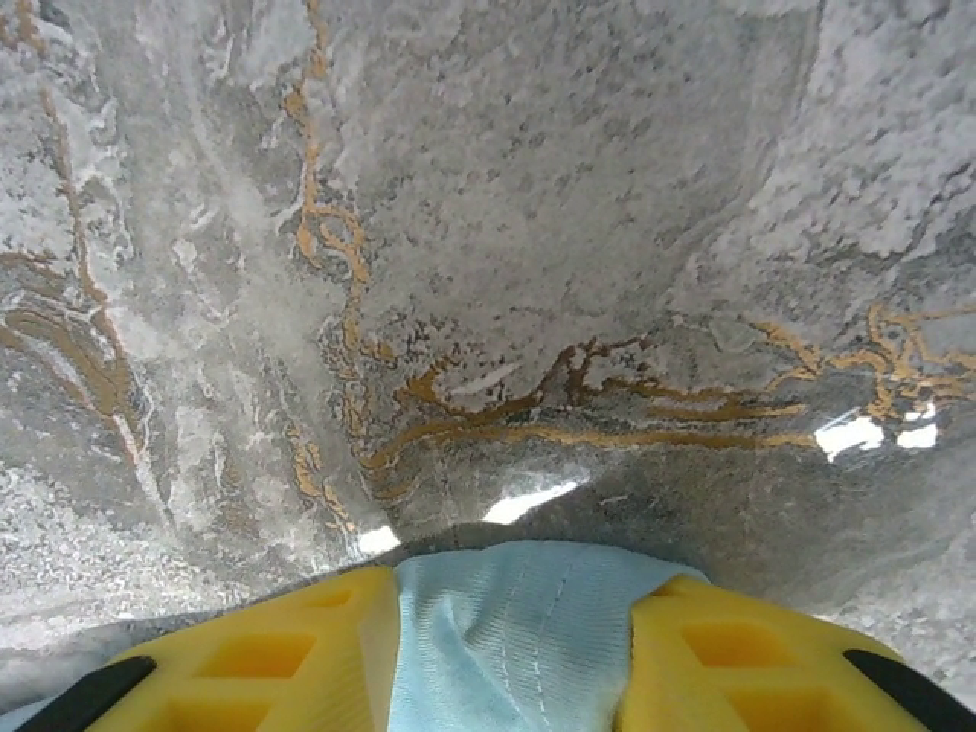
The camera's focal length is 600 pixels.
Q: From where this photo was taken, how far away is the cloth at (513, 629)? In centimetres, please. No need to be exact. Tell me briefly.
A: Roughly 9 cm.
